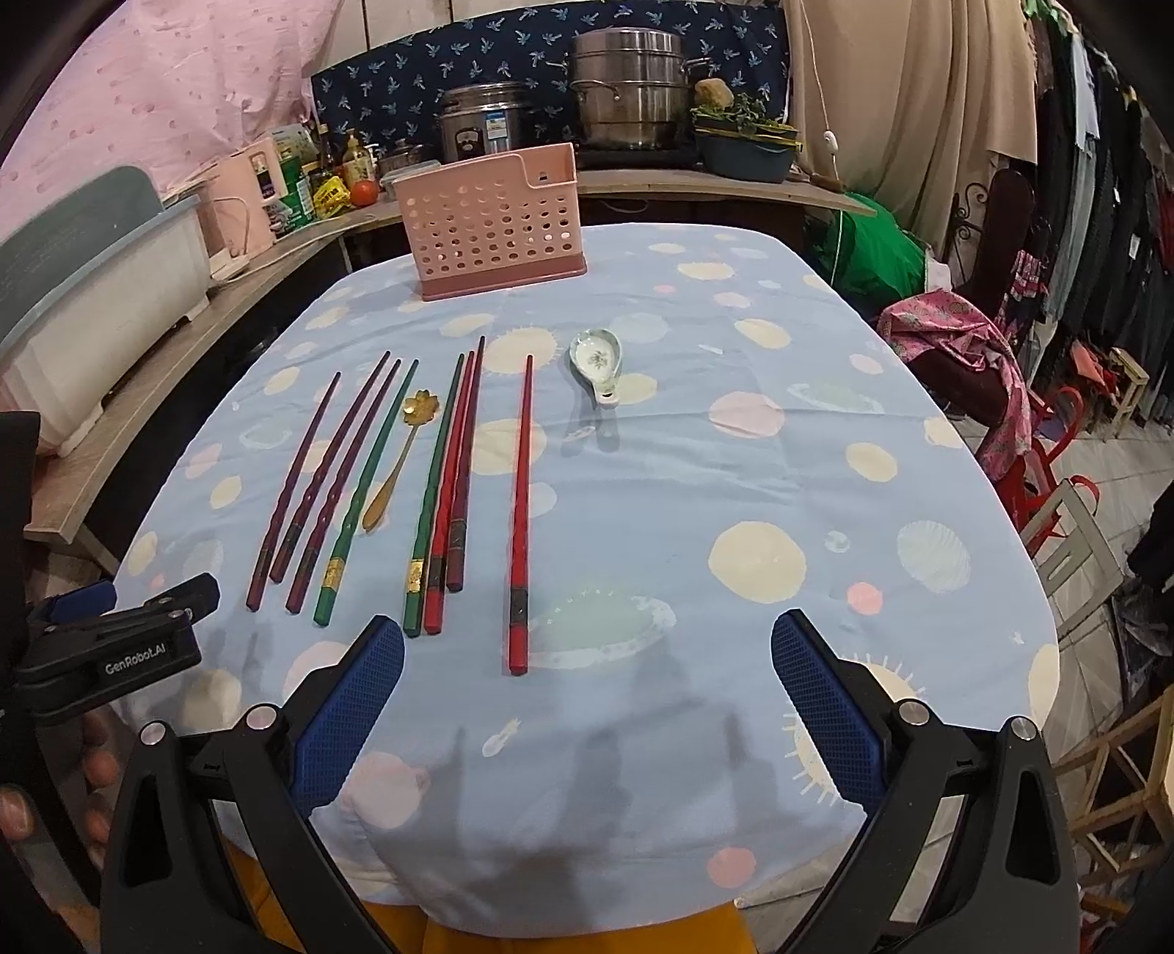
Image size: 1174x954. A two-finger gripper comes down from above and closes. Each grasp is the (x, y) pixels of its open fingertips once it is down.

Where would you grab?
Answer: [[555, 371], [626, 339]]

